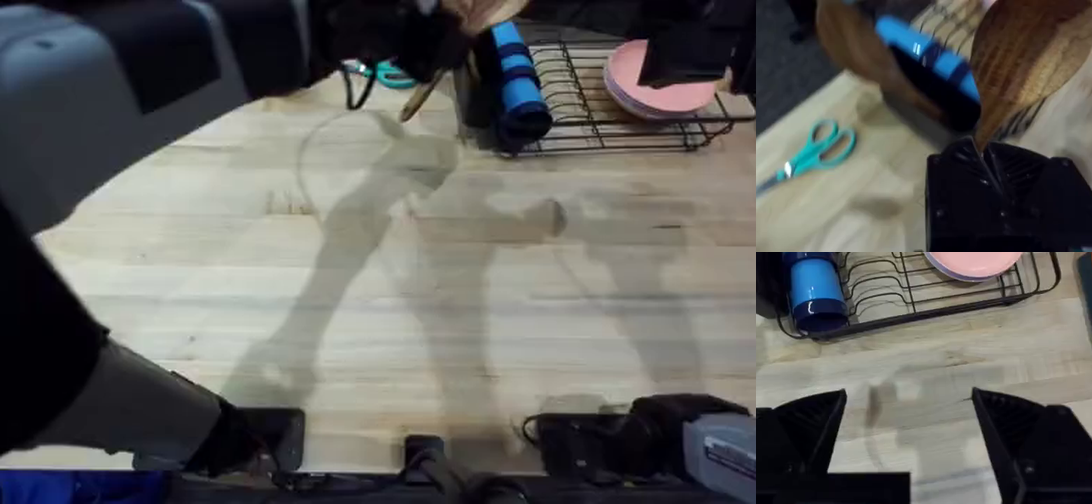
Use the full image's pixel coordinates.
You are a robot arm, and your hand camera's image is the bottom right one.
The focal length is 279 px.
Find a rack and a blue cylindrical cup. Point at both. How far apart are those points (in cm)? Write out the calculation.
Rack: at (948, 288), depth ≈ 48.0 cm
Blue cylindrical cup: at (813, 278), depth ≈ 37.6 cm
Offset in the image plane ≈ 19.8 cm
Depth offset = 48.0 - 37.6 = 10.4 cm
Distance = √(offset in the image plane² + depth offset²) = √(19.8² + 10.4²) = 22.4 cm
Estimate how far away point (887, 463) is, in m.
0.440
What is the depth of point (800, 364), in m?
0.449
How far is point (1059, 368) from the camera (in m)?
0.479
